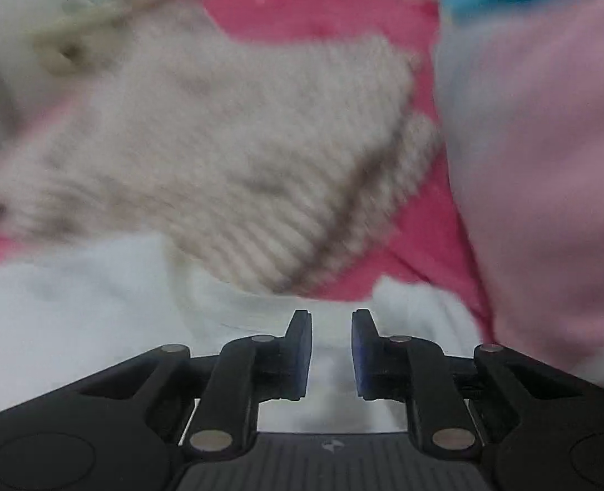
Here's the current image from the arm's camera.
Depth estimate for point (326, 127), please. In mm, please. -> about 250 mm
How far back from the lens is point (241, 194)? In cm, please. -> about 25.1 cm
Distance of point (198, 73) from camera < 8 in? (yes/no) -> no
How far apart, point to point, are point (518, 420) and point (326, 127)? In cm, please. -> about 22.0 cm
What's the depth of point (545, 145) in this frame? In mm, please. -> about 99 mm
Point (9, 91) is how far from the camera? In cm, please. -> about 108.0 cm
